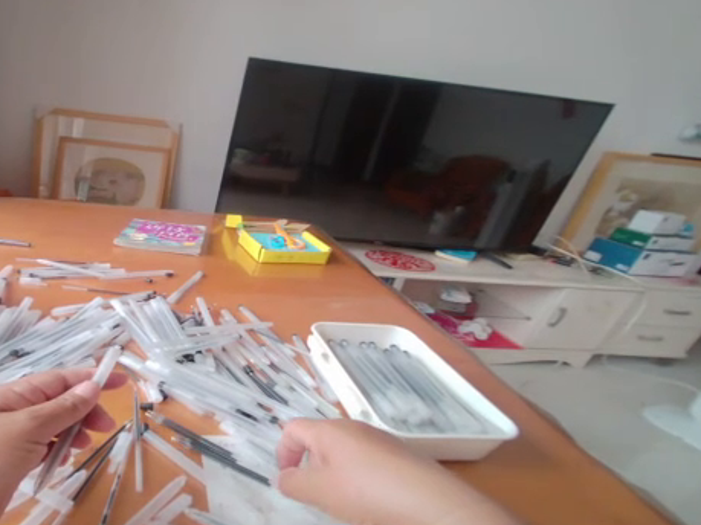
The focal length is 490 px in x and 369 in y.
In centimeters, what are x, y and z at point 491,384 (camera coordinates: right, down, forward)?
(15.0, 19.2, 66.5)

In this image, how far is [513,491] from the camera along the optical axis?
475mm

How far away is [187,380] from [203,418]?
4.9cm

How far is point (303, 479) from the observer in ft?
1.082

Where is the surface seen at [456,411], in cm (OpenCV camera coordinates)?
(8.5, 17.7, 49.5)

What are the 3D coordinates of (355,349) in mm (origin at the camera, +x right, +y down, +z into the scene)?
(-1, 127, 573)

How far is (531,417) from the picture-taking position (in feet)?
2.009

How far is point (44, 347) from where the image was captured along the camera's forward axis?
1.443 ft

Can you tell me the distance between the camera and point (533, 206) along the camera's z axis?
127.61 inches

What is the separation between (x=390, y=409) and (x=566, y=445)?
0.650 feet

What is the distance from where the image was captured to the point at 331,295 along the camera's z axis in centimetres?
83.7

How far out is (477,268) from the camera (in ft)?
7.130

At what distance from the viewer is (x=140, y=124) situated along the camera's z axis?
1590 millimetres

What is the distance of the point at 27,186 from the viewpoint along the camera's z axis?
1552 millimetres
